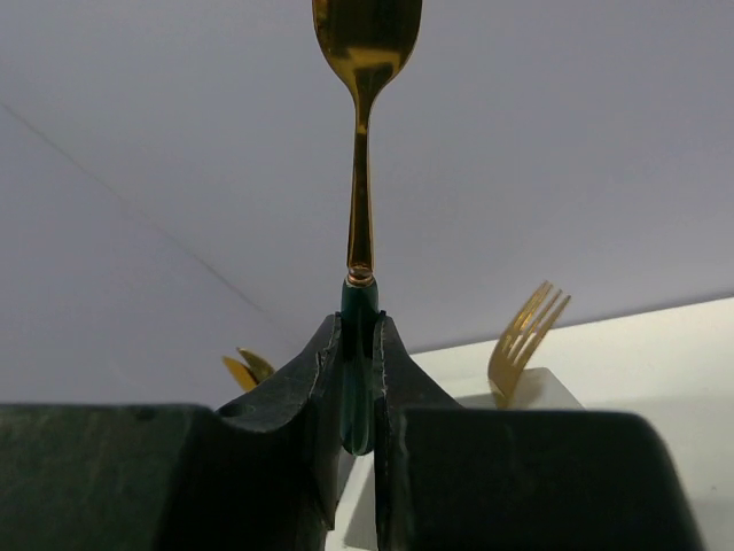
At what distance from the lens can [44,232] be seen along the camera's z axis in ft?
1.483

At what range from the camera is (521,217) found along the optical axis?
12.59 inches

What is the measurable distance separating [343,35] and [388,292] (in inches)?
13.84

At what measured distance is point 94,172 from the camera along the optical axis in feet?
1.614

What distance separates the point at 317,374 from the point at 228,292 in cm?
50.4

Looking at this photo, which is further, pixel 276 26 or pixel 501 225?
pixel 501 225

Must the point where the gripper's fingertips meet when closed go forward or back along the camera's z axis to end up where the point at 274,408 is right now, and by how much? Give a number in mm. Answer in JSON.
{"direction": "back", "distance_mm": 73}

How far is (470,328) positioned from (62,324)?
1.322ft

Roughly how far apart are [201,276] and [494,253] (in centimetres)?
36.4

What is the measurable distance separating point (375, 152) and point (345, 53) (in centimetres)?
22.7

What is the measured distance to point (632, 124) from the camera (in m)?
0.246

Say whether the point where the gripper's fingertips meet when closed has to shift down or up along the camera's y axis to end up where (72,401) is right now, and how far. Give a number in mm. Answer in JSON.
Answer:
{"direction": "down", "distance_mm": 105}

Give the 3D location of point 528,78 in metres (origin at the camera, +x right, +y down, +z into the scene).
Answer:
(0.085, -0.109, 0.250)

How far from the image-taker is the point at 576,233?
31.2 centimetres

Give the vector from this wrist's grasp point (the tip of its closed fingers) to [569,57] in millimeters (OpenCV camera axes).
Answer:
(107, -131, 85)

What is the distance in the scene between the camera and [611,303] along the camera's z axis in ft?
1.127

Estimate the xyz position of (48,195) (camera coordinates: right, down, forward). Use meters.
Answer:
(-0.340, -0.081, 0.463)

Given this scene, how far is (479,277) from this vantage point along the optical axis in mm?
380

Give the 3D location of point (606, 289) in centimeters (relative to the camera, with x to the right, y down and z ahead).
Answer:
(17.3, 1.2, 33.7)

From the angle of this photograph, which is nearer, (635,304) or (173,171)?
(635,304)

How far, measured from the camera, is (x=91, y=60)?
1.204 feet

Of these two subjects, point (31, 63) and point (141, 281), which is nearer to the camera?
point (31, 63)

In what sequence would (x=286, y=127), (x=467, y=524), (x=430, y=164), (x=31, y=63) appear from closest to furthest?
(x=467, y=524) < (x=430, y=164) < (x=286, y=127) < (x=31, y=63)

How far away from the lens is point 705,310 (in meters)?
0.299

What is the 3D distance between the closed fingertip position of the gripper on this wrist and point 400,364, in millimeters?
50

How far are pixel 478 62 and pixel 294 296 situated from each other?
1.133ft

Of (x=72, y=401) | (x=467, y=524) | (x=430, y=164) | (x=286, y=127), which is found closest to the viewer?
(x=467, y=524)
